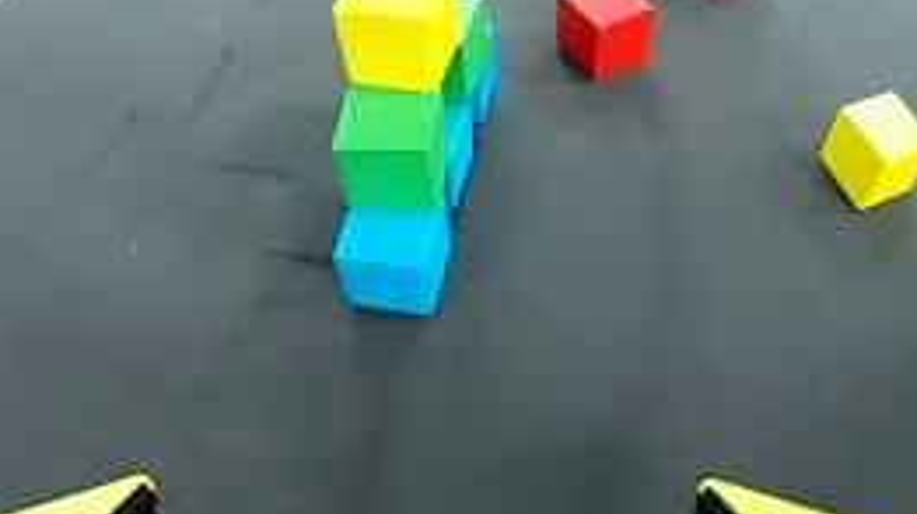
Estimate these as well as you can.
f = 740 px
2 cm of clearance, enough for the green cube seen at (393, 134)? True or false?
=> false
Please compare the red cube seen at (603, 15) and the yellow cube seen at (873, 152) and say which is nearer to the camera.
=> yellow cube
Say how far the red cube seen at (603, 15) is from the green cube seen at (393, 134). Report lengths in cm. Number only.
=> 12.4
